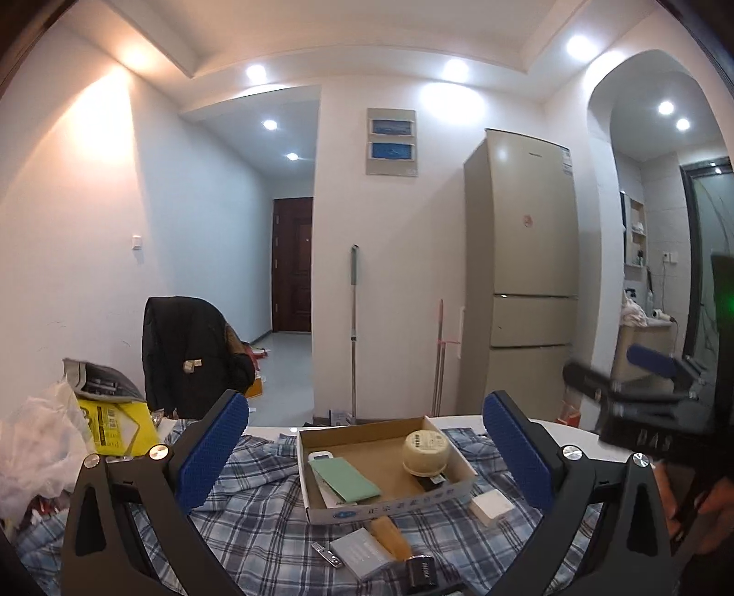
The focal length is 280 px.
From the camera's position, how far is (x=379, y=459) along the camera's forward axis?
421 millimetres

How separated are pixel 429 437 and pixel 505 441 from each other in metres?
0.350

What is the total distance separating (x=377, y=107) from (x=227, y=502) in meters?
2.074

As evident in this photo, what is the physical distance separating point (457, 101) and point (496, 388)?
1866 mm

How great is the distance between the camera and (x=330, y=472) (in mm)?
351

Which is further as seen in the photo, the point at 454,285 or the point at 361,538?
the point at 454,285

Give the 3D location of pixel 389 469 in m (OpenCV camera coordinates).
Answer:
(0.036, 0.275, 0.395)

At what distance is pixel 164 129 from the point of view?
4.921 feet

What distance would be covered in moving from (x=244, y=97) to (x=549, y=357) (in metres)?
2.686

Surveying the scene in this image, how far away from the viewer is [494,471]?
0.361 metres

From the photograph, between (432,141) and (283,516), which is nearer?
(283,516)

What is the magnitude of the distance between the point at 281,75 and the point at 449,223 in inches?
64.06

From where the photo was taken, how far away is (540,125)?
5.133 feet

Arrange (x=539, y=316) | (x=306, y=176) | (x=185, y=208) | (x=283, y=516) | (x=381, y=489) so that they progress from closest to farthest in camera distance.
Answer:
(x=283, y=516), (x=381, y=489), (x=539, y=316), (x=185, y=208), (x=306, y=176)

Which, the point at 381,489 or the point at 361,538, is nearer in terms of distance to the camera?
the point at 361,538

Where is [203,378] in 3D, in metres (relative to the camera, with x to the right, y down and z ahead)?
(-0.840, 0.405, 1.234)

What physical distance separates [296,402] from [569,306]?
206.4 centimetres

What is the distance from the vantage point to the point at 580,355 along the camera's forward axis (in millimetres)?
1393

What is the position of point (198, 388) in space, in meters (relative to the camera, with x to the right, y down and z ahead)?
(-0.872, 0.459, 1.219)

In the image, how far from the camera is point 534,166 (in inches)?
44.41

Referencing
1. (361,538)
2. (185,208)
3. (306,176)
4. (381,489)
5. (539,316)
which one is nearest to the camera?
(361,538)

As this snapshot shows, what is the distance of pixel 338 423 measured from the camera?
1.740m

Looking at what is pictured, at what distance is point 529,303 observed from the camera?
1195mm
